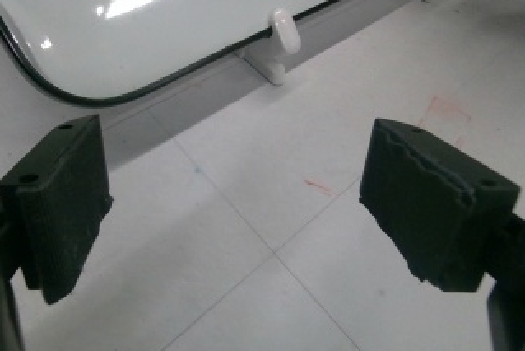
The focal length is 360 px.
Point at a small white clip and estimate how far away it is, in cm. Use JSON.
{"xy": [264, 53], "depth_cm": 19.3}
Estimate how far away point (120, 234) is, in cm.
14.4
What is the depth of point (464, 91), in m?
0.229
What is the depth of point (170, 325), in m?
0.130
